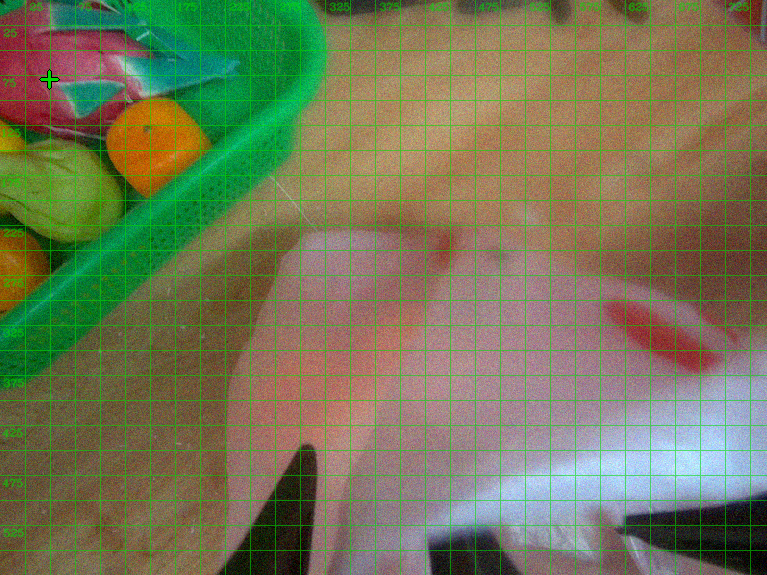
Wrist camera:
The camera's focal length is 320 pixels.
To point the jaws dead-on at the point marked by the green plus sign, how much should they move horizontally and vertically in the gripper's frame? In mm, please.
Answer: left: 226 mm, then up: 102 mm
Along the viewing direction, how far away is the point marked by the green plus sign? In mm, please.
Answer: about 231 mm
